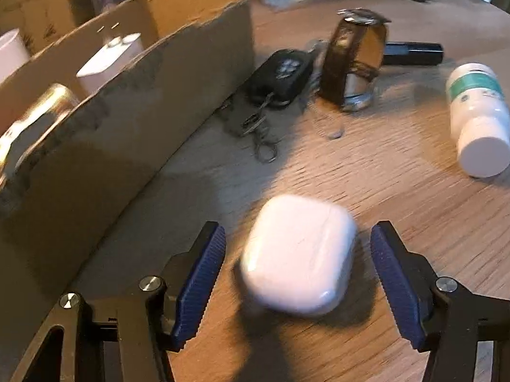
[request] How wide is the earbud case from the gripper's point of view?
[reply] approximately 4.4 cm
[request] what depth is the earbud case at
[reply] approximately 10.6 cm
